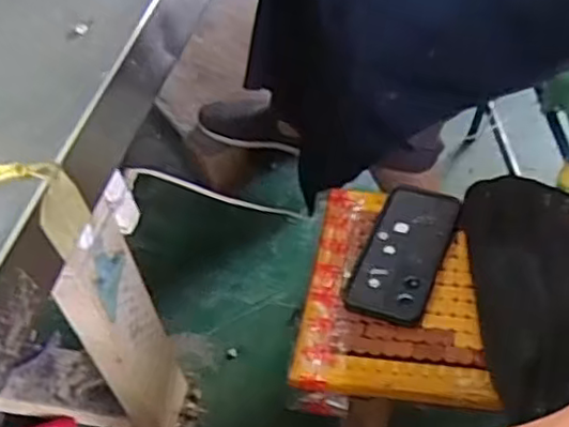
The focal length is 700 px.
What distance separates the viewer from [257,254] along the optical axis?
134.0 centimetres

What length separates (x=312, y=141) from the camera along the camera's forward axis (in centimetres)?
116.0

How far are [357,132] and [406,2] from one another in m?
0.185

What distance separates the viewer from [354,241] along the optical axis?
72.9 cm

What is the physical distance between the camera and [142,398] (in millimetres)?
977

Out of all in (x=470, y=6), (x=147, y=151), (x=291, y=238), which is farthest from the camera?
(x=147, y=151)

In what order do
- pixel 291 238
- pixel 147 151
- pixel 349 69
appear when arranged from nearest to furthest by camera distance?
pixel 349 69, pixel 291 238, pixel 147 151

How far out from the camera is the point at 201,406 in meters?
1.137

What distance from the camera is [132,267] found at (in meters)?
0.870

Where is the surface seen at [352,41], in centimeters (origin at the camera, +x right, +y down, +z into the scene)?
(9.0, -21.7, 94.1)

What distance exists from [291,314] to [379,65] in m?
0.498

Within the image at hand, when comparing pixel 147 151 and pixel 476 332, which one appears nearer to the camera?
pixel 476 332

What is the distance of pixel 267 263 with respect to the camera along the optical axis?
52.17 inches

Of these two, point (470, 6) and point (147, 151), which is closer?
point (470, 6)

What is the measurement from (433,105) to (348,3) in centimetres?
16.6

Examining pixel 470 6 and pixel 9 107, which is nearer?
pixel 9 107

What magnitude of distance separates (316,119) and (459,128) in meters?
0.435

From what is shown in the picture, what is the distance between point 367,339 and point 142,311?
0.375m

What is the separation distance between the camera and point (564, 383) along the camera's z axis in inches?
21.16

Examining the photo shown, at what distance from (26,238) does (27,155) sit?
0.216ft

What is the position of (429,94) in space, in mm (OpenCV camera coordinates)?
(191, -151, 931)

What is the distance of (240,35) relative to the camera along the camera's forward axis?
171.5 cm

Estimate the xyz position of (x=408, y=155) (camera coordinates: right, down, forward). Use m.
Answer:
(0.176, -0.079, 1.002)
